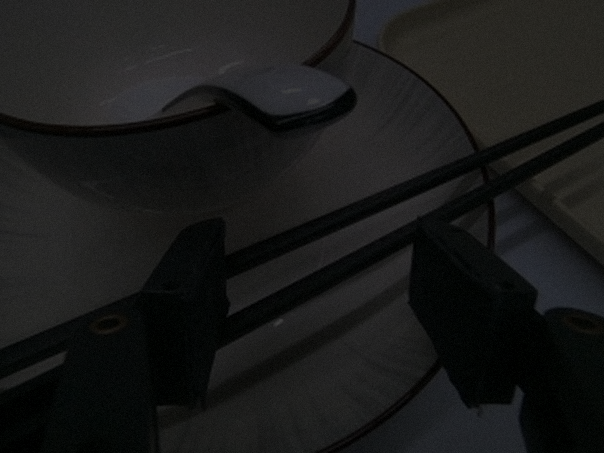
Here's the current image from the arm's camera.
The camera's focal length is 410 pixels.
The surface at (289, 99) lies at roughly 0.067 m from the camera.
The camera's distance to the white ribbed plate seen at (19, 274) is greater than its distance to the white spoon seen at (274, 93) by 0.068 m.
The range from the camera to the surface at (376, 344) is 0.120 m.
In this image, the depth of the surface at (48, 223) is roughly 0.152 m.
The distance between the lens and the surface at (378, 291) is 0.136 m.
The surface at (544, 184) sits 0.166 m from the camera.
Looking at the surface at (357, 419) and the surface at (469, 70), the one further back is the surface at (469, 70).
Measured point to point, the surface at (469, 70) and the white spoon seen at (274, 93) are 0.174 m apart.
